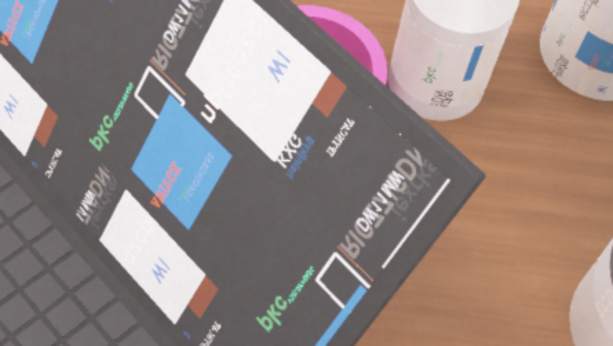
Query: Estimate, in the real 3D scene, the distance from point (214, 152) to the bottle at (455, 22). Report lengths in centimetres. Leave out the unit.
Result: 15.5
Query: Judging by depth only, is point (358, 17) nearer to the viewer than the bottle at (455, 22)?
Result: No.
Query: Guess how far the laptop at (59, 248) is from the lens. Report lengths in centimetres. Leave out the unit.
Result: 55.3
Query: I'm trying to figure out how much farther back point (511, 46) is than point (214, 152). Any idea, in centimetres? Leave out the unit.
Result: 17.0
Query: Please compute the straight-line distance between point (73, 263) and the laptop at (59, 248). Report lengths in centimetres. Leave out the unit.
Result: 1.2
